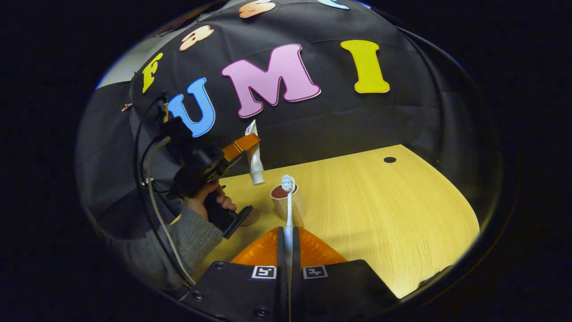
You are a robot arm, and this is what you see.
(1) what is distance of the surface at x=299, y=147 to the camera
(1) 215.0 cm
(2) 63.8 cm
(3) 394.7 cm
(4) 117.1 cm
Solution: 2
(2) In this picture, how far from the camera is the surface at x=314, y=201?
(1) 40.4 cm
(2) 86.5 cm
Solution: 1
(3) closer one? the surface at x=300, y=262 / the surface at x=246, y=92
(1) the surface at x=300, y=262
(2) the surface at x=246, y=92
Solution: 1
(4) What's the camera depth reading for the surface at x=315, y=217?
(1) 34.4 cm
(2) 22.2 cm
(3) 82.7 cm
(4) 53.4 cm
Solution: 1
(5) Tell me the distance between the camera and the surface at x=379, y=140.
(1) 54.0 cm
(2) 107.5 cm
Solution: 1
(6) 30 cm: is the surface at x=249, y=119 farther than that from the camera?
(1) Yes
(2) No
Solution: 1
